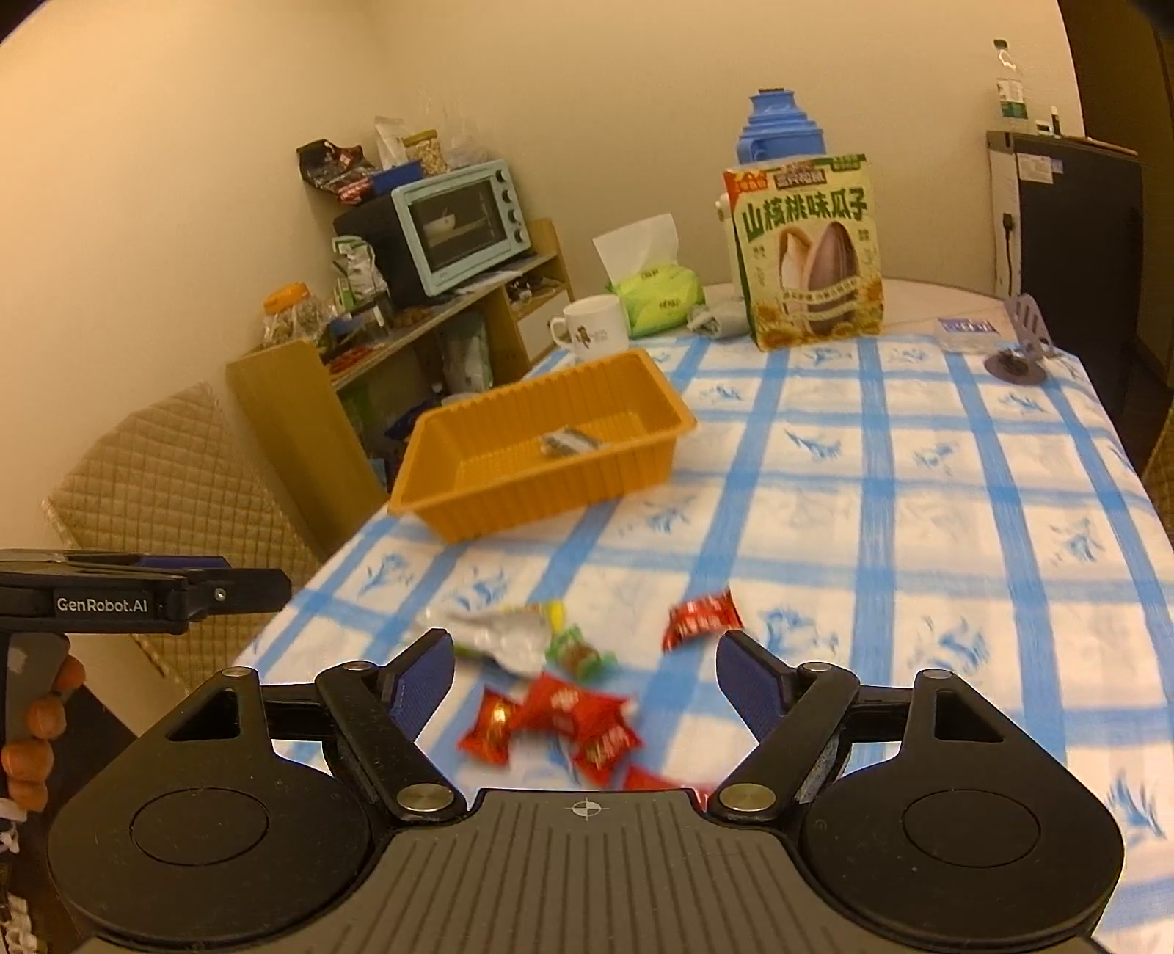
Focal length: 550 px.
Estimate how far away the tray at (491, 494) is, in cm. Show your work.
Real size ≈ 27.5 cm
Opposite edges: (393, 490), (684, 405)
Size in the image = sqrt((684 - 393)^2 + (490 - 405)^2) = 303 px
Depth = focal length * real size / size in the image = 550 * 27.5 / 303 = 49.9 cm
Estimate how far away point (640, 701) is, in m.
0.321
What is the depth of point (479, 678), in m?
0.366
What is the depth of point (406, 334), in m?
1.093
